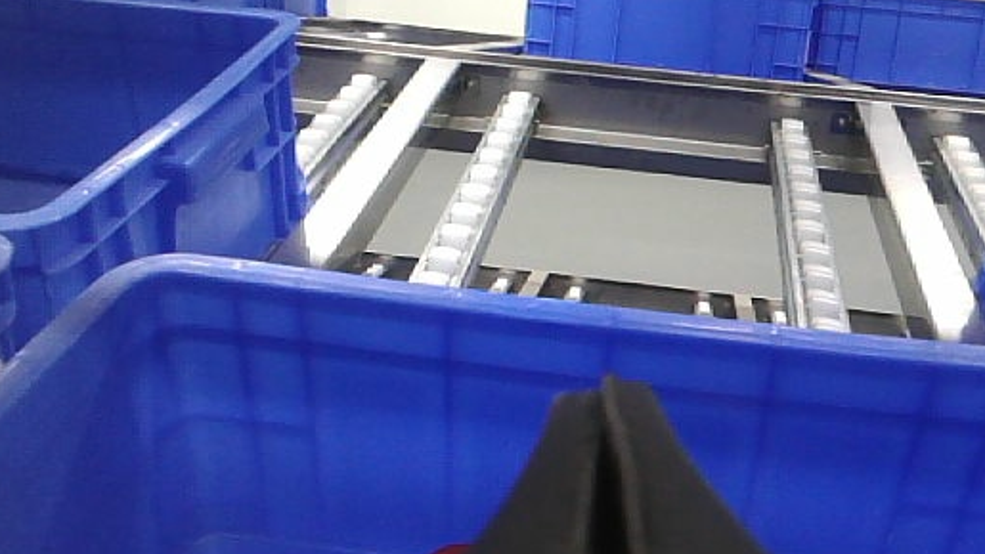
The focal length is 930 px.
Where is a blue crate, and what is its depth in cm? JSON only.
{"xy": [597, 8], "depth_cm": 125.6}
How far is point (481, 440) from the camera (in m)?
0.418
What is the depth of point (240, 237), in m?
0.618
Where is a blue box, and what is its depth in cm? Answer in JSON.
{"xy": [878, 37], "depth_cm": 149.3}
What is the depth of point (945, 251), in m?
0.703
